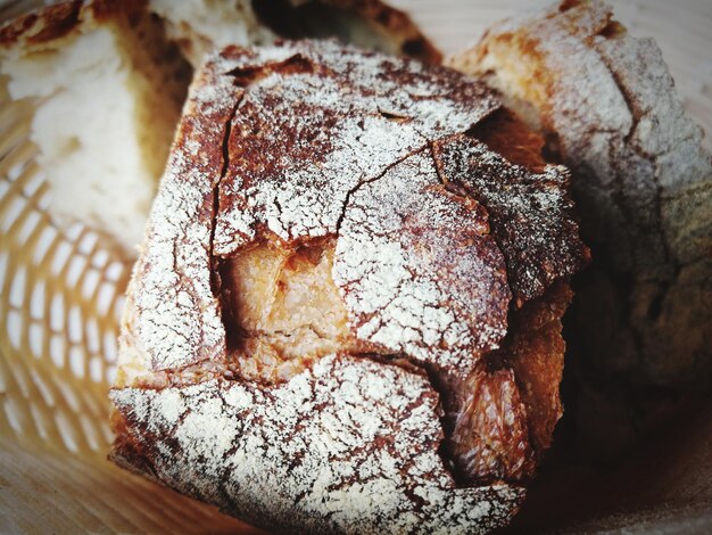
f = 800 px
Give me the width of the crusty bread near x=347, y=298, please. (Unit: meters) Approx. 0.105 meters
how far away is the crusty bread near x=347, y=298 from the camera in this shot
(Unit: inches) Approx. 6.6 inches
